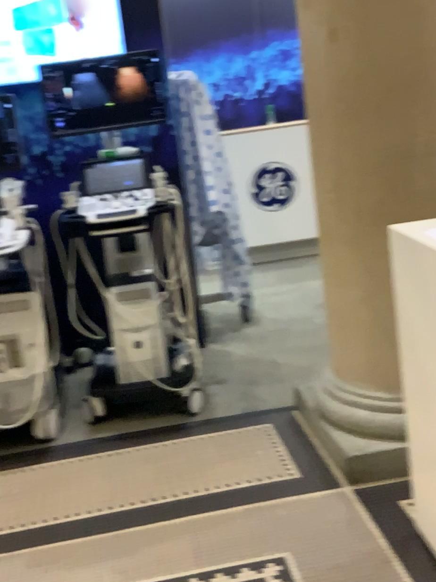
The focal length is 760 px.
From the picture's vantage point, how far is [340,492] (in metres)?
2.79

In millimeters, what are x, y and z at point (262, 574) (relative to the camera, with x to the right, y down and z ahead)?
(132, 847, 2366)

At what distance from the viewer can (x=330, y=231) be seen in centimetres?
284

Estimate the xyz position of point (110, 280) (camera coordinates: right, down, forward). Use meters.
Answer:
(-0.51, -0.05, 3.58)

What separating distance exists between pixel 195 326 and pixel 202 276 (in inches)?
12.1

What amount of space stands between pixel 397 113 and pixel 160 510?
5.37 ft

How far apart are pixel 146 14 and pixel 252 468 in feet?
7.88

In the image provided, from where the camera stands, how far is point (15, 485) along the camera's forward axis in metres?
3.08

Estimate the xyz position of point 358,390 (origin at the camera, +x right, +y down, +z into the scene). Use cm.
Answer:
(54, 38, 299)

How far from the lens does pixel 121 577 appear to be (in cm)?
241

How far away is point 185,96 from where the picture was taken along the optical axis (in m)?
4.13

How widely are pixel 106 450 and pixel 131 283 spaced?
796 millimetres

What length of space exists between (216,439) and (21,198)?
1382mm

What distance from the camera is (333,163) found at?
9.02ft

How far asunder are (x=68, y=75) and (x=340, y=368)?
5.87ft

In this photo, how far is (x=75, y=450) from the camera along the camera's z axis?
10.9 ft

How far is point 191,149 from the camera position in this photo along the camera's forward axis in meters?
4.20

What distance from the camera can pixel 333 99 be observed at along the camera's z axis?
266 centimetres
